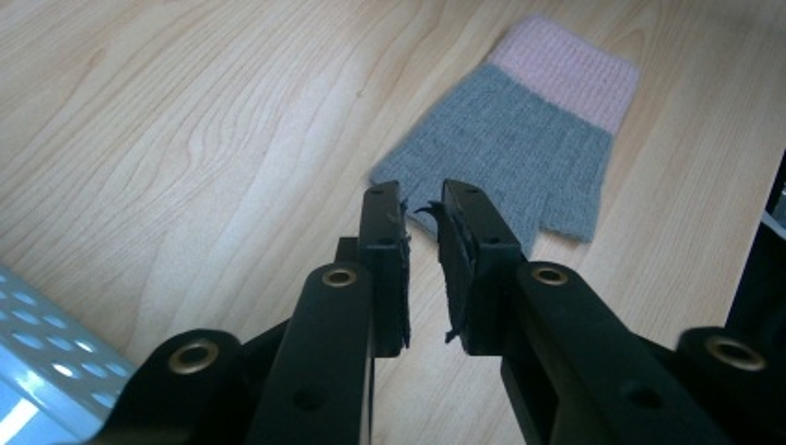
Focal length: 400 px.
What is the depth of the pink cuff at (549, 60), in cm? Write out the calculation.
Real span ≈ 8.7 cm
Opposite edges: (506, 37), (629, 103)
Span in the image = √((629 - 506)² + (103 - 37)²) = 140 px
Distance from the camera = focal length · real span / span in the image = 400 · 8.7 / 140 = 24.9 cm
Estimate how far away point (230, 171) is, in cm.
20.1
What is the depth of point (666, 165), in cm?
24.2
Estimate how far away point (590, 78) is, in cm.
24.2
